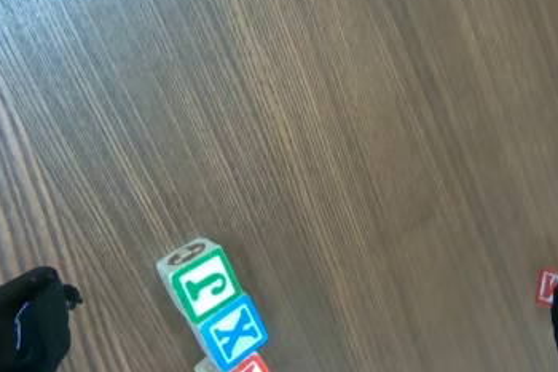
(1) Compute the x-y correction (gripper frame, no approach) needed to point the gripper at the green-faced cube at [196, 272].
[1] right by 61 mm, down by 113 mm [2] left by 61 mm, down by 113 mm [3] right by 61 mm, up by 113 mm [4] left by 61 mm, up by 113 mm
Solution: [2] left by 61 mm, down by 113 mm
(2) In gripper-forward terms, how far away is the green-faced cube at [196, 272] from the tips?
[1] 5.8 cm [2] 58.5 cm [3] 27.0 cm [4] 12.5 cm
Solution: [4] 12.5 cm
